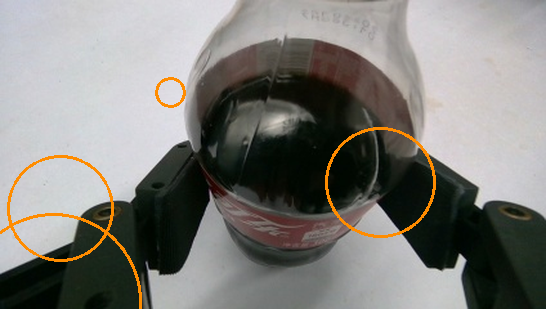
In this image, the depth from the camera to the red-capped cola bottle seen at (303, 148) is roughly 6.7 centimeters.
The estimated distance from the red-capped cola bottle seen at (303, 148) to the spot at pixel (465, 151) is 18.7 centimeters.
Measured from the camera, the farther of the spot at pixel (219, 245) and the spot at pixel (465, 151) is the spot at pixel (465, 151).
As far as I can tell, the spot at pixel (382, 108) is 7.4 centimeters from the camera.
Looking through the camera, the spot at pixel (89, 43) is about 24.0 centimeters away.
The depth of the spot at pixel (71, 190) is 17.5 centimeters.
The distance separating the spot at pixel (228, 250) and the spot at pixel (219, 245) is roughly 0.6 centimeters.
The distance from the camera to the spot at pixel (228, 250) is 16.1 centimeters.
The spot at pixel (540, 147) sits 20.2 centimeters from the camera.
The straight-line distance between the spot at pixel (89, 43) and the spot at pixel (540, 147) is 36.8 centimeters.
